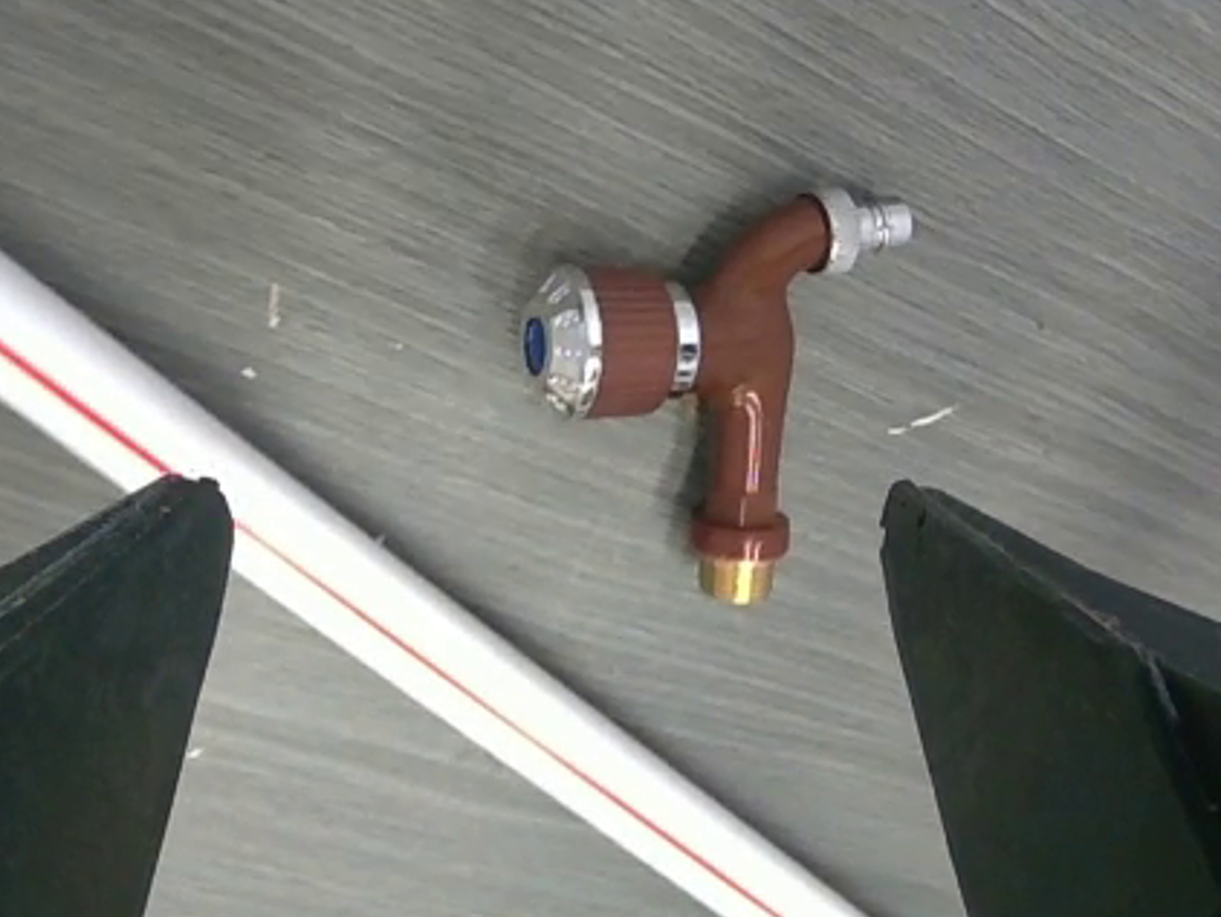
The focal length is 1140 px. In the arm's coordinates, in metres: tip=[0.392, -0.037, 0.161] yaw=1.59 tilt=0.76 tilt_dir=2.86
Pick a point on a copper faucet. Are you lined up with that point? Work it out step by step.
Copper faucet: pixel (742, 351)
Going straight down, the gripper lands at: (400, 343)
Offset right in the image ≈ 0.082 m
Offset up in the image ≈ -0.002 m
Image right, in the arm's axes = (cos(yaw), sin(yaw)) = (cos(1.59), sin(1.59)) = (-0.019, 1.000)
Image up, in the arm's axes = (-sin(yaw), cos(yaw)) = (-1.000, -0.019)
Move = offset right · image right + offset up · image up = 0.082 · (-0.019, 1.000) + (-0.002) · (-1.000, -0.019) = (0.000, 0.082) m
New position = tip + move = (0.392, -0.037) + (0.000, 0.082) = (0.392, 0.045) m
Length of the move = √(0.000² + 0.082²) = 0.082 m
Lined up (within 0.02 m)? 0.082 ≥ 0.02, so no
